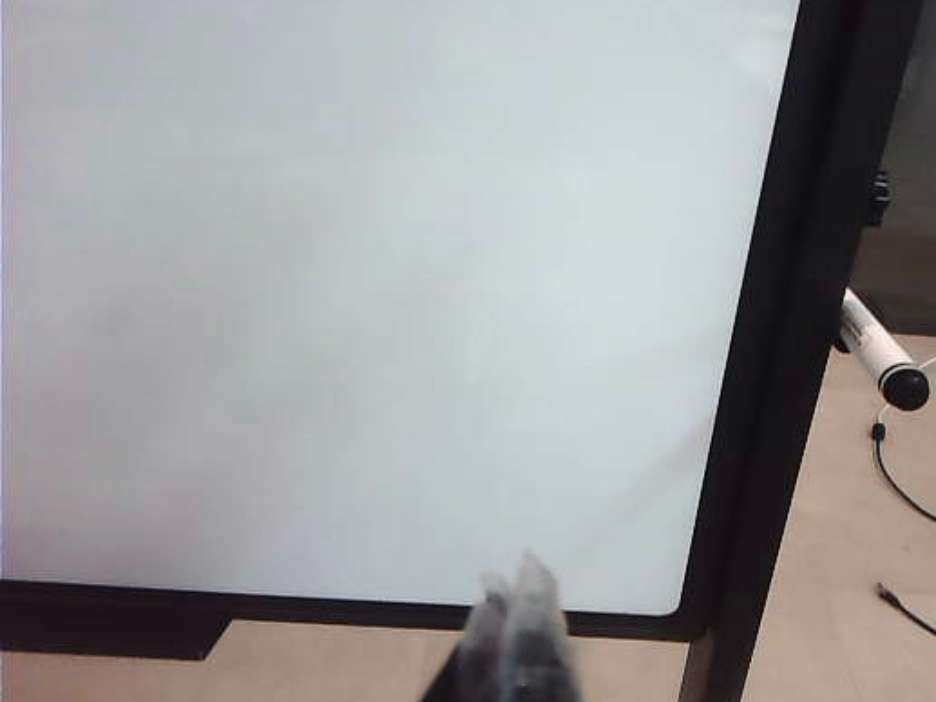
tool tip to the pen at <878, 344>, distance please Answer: 0.23 m
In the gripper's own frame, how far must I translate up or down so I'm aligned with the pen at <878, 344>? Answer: 0.09 m down
